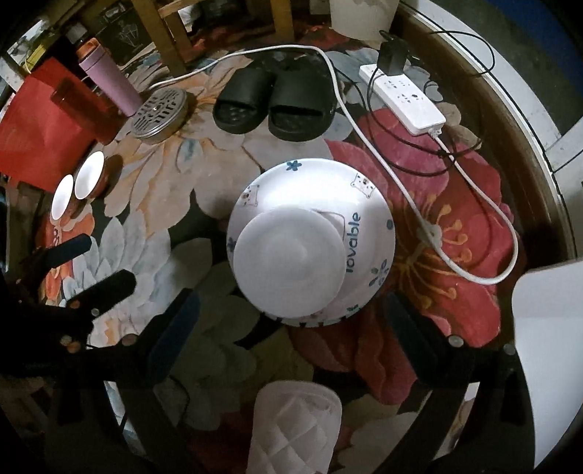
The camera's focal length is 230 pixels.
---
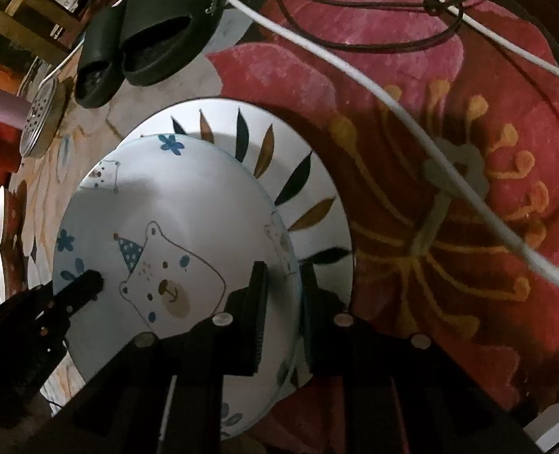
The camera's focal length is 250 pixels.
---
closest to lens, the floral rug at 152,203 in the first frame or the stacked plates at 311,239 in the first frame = stacked plates
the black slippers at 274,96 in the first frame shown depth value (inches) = 12.2
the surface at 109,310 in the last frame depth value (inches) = 5.9
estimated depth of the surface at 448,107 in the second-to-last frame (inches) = 13.2
